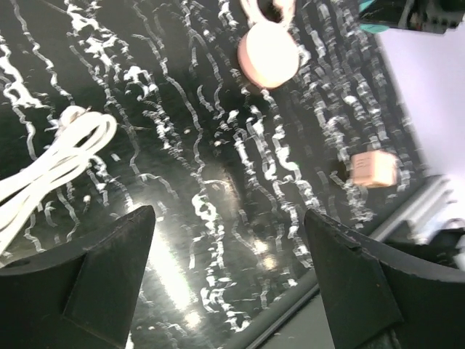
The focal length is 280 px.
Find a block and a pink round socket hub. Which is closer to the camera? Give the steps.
Block: pixel (373, 167), depth ≈ 50.6 cm
Pink round socket hub: pixel (267, 51), depth ≈ 44.7 cm
Compare the depths: 44.7 < 50.6
Closer to the camera: pink round socket hub
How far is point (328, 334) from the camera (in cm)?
47.5
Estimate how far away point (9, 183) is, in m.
0.270
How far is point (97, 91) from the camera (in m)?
0.348
